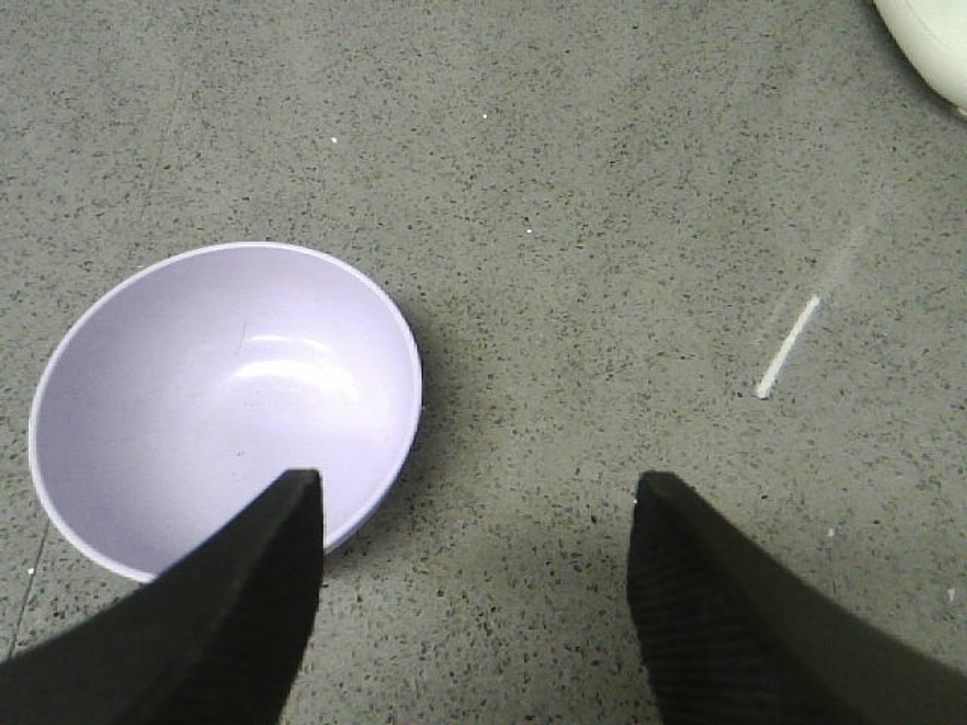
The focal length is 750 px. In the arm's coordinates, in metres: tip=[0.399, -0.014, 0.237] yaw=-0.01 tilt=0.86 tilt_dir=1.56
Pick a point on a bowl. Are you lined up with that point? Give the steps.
Bowl: at (239, 363)
Spot straight below the gripper: (469, 650)
Gap right in the image ≈ -0.100 m
Gap up in the image ≈ 0.110 m
Image right, in the arm's axes = (cos(yaw), sin(yaw)) = (cos(-0.01), sin(-0.01)) = (1.000, -0.010)
Image up, in the arm's axes = (-sin(yaw), cos(yaw)) = (0.010, 1.000)
Move = gap right · image right + gap up · image up = -0.100 · (1.000, -0.010) + 0.110 · (0.010, 1.000) = (-0.099, 0.111) m
Goal = tip + move = (0.399, -0.014) + (-0.099, 0.111) = (0.300, 0.097) m
Distance to move = √((-0.099)² + 0.111²) = 0.149 m
Lined up (within 0.02 m)? 0.149 ≥ 0.02, so no
